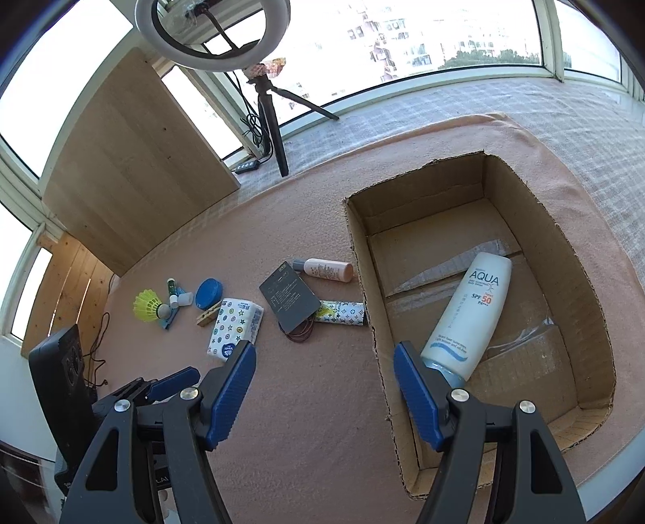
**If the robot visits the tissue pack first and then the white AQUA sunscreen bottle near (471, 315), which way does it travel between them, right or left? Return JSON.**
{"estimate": "right"}

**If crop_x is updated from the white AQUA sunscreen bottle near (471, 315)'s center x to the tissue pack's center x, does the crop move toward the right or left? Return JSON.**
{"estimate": "left"}

